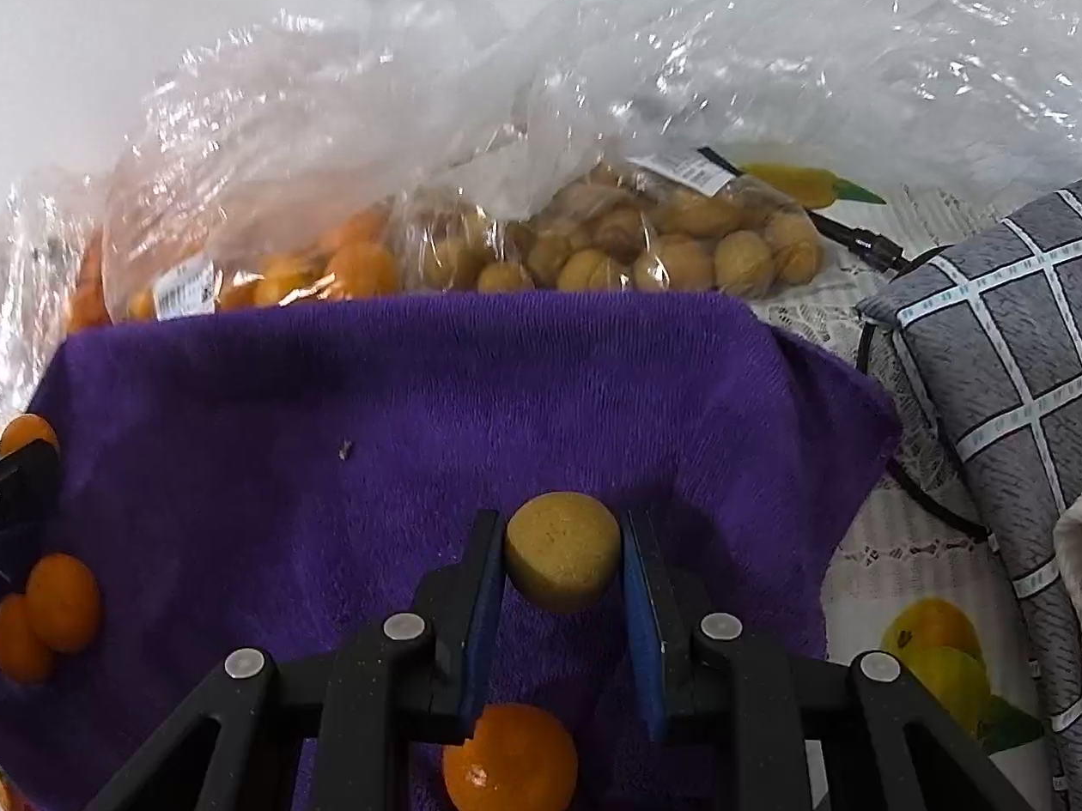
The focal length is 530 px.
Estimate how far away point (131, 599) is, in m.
0.140
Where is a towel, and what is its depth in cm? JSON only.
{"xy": [267, 476], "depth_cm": 16.4}
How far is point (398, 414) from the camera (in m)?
0.168
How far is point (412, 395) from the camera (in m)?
0.167
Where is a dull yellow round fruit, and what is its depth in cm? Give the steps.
Position in the image: (562, 542)
Edges: (562, 492), (562, 613)
Span in the image = 613 - 492 = 121 px
True span ~ 2.6 cm
Depth = focal length * true span / span in the image = 530 * 2.6 / 121 = 11.4 cm
